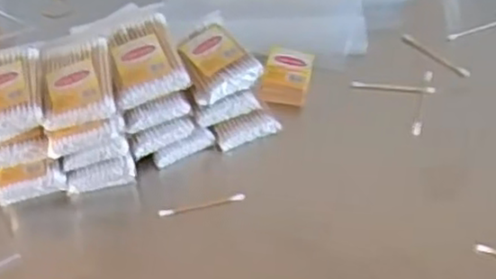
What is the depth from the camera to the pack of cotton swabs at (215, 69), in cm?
61.6
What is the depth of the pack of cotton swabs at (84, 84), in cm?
56.8
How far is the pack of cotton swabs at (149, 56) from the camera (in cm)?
58.2
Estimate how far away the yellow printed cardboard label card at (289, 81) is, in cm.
65.8
